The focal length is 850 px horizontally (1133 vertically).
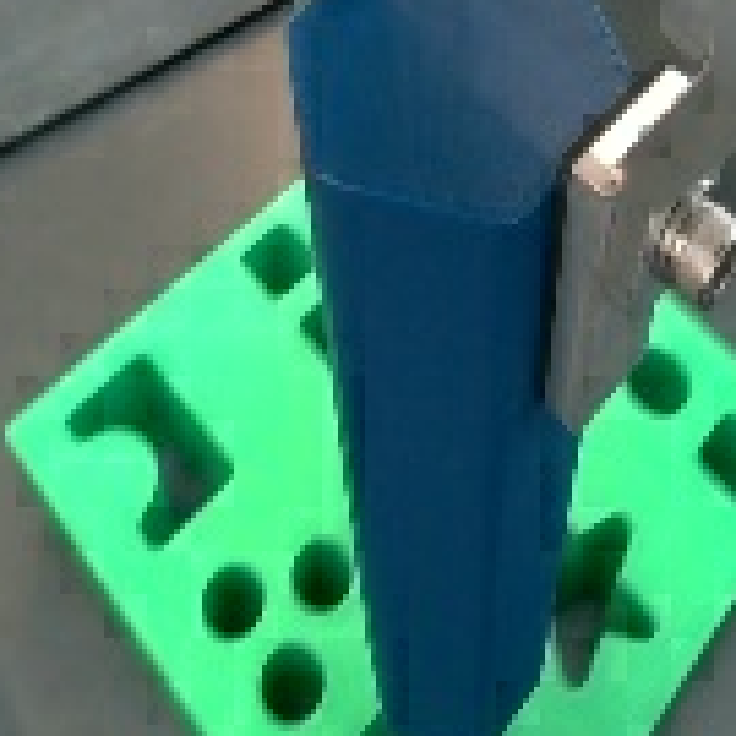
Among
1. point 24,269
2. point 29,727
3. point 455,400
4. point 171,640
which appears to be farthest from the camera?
point 24,269

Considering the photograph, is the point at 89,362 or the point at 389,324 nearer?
the point at 389,324

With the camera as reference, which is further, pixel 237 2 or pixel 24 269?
pixel 237 2

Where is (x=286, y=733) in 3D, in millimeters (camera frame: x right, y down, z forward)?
(-26, 90, 277)

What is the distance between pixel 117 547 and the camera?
31.0 cm

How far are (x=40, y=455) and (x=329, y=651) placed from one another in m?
0.126

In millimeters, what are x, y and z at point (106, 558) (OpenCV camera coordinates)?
(-92, 51, 308)

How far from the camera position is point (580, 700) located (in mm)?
279

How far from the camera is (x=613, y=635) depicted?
0.948 feet

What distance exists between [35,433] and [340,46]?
245 mm

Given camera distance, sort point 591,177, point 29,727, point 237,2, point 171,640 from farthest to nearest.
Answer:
1. point 237,2
2. point 29,727
3. point 171,640
4. point 591,177

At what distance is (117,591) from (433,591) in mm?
171

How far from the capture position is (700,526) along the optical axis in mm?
309

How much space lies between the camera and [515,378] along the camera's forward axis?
5.03 inches

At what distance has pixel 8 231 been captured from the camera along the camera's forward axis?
454mm

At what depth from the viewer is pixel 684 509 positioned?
312mm

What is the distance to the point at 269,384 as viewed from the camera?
34.3 centimetres

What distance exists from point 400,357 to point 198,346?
0.773 feet

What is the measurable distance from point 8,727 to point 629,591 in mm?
238

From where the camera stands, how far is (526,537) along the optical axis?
6.28 inches

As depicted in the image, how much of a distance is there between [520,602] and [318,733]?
125 millimetres

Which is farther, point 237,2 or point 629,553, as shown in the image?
point 237,2

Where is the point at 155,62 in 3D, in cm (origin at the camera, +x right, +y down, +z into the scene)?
(-12.2, -13.2, 50.9)
